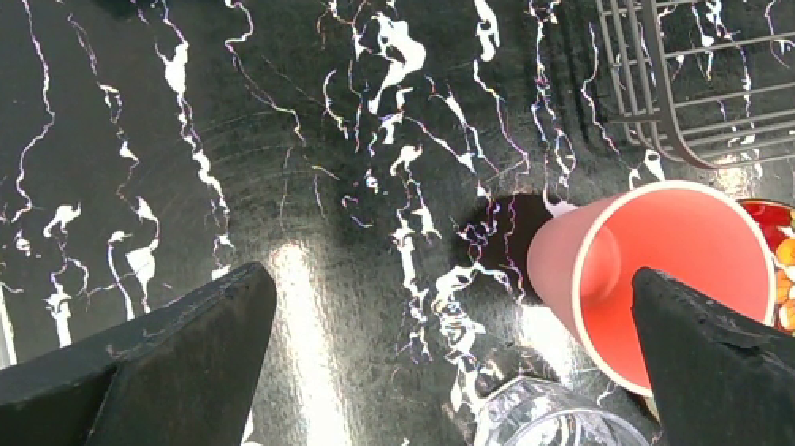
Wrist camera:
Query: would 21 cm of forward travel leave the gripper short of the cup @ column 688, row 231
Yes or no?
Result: No.
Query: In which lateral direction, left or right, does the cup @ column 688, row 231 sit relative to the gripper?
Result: Right.
